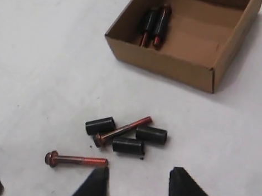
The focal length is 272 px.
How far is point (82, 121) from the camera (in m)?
0.350
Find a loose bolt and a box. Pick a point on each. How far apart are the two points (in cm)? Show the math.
Loose bolt: pixel (76, 159), depth ≈ 31.7 cm
Box: pixel (181, 66), depth ≈ 31.1 cm
Gap in the image plane ≈ 16.2 cm
Depth gap = 31.7 - 31.1 = 0.6 cm
Distance = √(gap in the image plane² + depth gap²) = √(16.2² + 0.6²) = 16.2 cm
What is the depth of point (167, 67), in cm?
33.0
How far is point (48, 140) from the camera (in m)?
0.347
